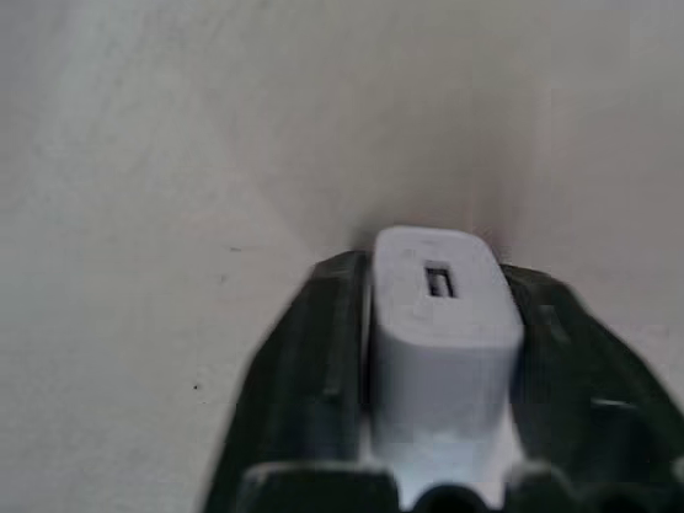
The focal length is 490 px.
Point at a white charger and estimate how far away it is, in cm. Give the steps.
Pixel: (443, 313)
Edge pixels: (370, 364), (513, 367)
Span in pixels = √((513 - 370)² + (367 - 364)²) = 143 px
True span ≈ 2.3 cm
Depth = focal length × true span / span in pixels = 490 × 2.3 / 143 = 7.9 cm
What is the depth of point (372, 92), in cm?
8.6
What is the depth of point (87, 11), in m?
0.081
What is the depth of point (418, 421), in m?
0.079
